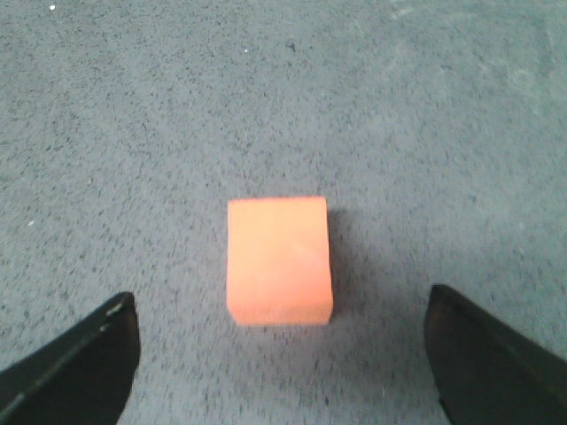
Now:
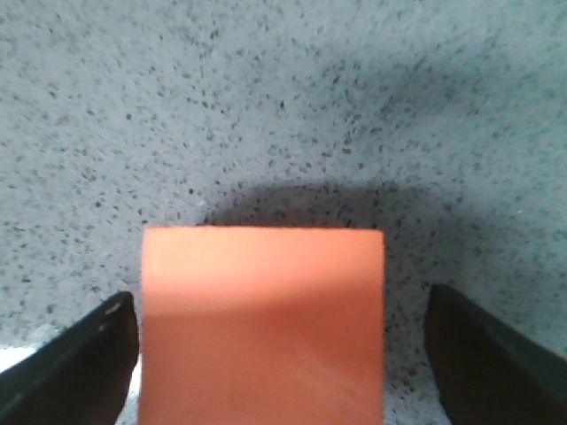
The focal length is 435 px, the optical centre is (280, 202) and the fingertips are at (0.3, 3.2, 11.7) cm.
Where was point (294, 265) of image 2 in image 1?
[289, 213]
